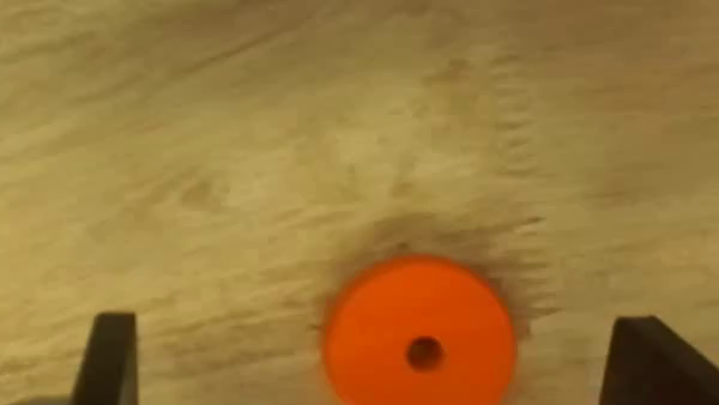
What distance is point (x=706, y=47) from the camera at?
186 mm.

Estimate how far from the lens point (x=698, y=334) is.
193 mm.

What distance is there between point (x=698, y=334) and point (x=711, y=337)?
3 mm.

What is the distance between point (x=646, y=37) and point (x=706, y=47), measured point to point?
11 mm.

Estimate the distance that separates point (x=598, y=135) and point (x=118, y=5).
99 mm.

